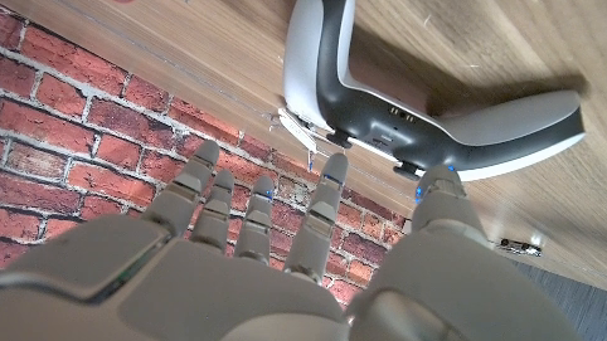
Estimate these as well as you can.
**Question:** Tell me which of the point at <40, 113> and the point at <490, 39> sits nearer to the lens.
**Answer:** That would be the point at <490, 39>.

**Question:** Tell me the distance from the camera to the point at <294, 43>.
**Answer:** 154mm, roughly.

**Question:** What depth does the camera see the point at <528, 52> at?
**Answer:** Depth: 144mm.

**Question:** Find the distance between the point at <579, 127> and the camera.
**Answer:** About 150mm from the camera.

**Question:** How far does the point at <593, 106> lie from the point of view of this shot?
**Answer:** Its depth is about 161mm.

